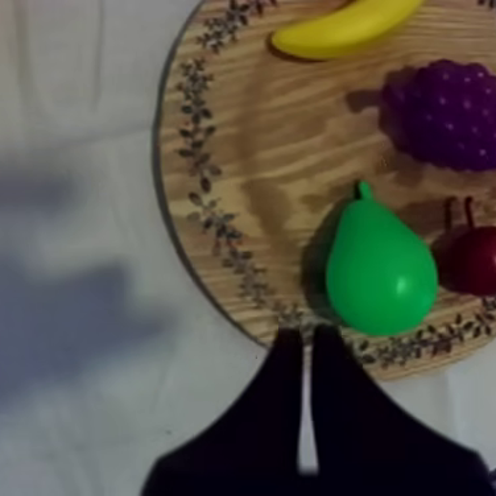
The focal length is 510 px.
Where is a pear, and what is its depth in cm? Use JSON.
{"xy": [380, 263], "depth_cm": 30.3}
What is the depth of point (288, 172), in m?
0.339
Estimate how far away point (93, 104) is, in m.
0.298
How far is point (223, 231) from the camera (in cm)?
32.1
